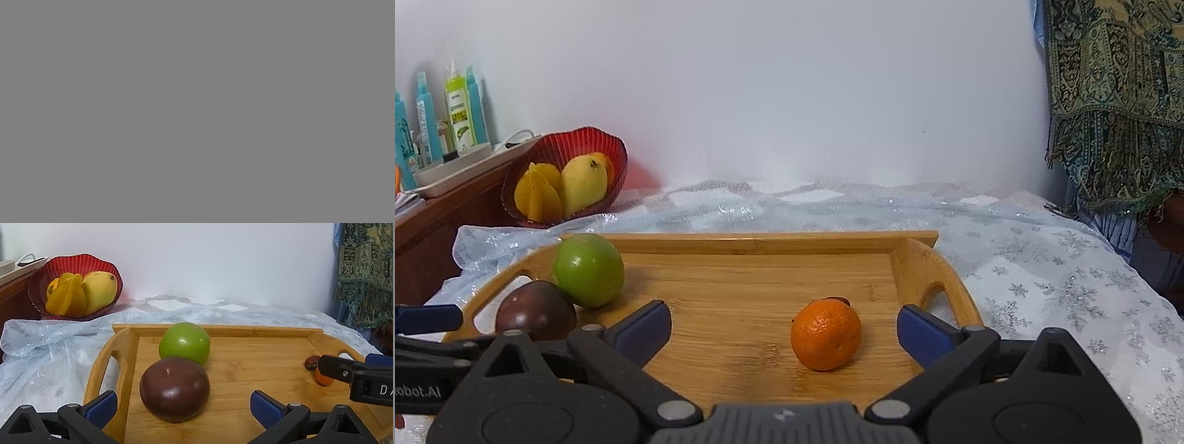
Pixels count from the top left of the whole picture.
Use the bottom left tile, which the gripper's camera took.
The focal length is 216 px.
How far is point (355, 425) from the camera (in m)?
0.065
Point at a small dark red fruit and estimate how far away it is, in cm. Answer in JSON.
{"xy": [311, 362], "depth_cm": 26.5}
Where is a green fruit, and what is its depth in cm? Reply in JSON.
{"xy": [185, 343], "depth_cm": 22.8}
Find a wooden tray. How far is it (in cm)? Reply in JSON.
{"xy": [258, 360], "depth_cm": 29.0}
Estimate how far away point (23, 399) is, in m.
0.201
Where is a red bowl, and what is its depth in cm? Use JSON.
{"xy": [77, 258], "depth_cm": 47.2}
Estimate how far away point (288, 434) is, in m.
0.070
